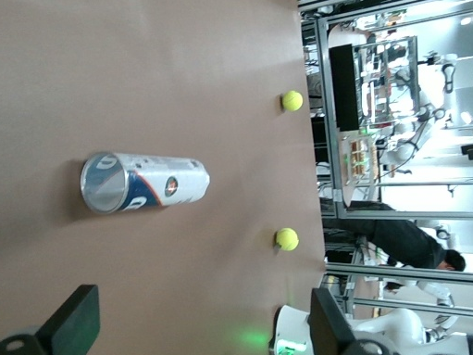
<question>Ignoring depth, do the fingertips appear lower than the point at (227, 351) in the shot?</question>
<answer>No.</answer>
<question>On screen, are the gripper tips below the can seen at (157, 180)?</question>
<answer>Yes.</answer>
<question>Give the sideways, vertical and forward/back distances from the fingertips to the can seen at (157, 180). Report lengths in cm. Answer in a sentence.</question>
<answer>That's 9.0 cm to the left, 2.1 cm up and 34.8 cm forward.</answer>
